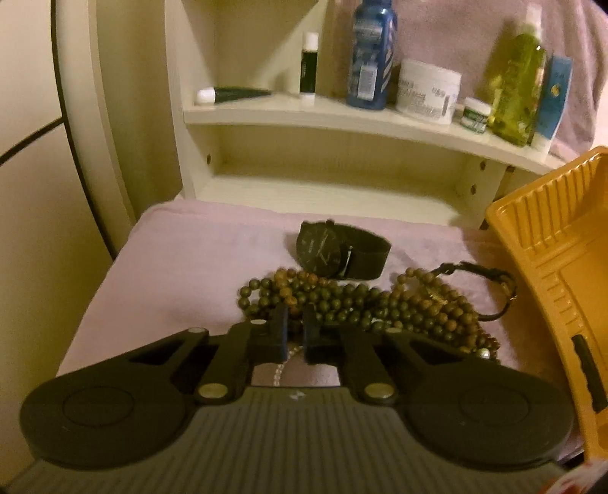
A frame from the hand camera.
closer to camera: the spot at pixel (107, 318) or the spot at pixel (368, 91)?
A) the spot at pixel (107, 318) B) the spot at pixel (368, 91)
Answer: A
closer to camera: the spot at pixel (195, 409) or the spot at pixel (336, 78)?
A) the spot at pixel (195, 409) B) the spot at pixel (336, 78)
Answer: A
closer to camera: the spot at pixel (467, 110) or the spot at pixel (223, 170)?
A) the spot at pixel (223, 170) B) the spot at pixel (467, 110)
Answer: B
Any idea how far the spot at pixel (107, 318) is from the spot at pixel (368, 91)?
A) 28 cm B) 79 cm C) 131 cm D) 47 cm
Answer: A
